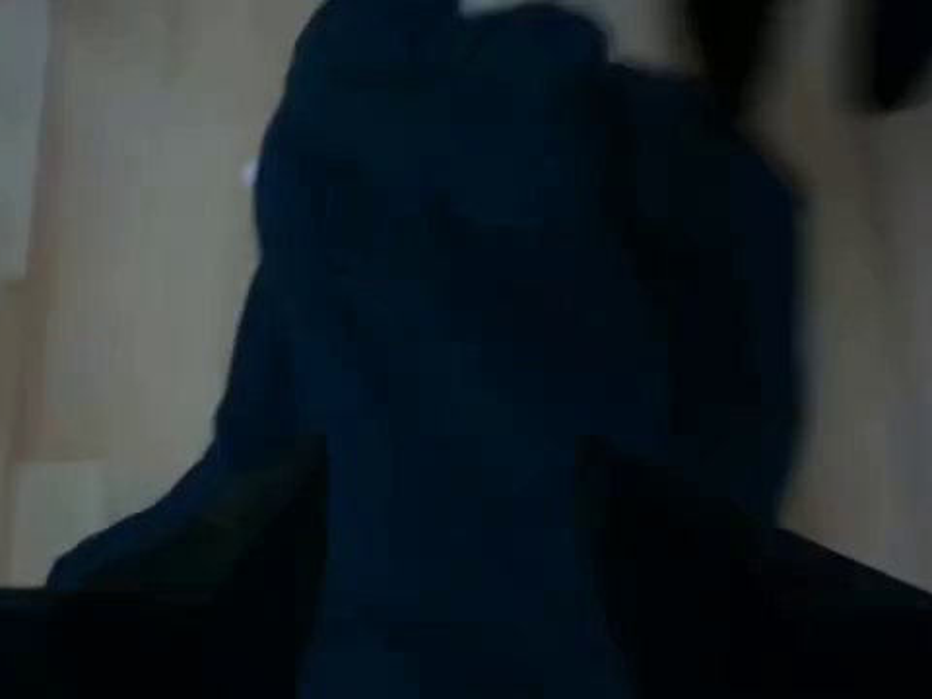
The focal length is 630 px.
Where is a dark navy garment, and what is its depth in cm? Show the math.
Position in the image: (519, 299)
Opposite edges: (259, 275), (772, 512)
Size in pixels = sqrt((772 - 259)^2 + (512 - 275)^2) = 565 px
Real size ≈ 17.1 cm
Depth = focal length * real size / size in pixels = 630 * 17.1 / 565 = 19.1 cm
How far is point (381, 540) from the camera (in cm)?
19.0
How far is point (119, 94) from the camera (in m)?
0.266
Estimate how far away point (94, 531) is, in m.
0.230
